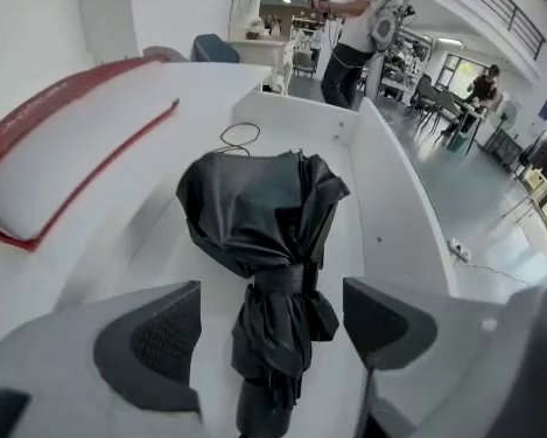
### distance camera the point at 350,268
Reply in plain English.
The point at 350,268 sits about 220 millimetres away.

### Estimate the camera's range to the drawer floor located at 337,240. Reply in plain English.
The camera is 242 millimetres from the drawer floor located at 337,240.

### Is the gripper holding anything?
No, its jaws are open on either side of the black object and don't appear to be gripping it.

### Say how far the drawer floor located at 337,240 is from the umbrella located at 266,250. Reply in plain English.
It's about 163 millimetres.

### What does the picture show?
A gripper is poised over a bundled black umbrella-like object in a white tray or drawer, with people and chairs in a bright room behind.

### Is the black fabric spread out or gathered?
It is gathered and cinched by a band around its middle.

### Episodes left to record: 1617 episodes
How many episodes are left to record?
1617 episodes

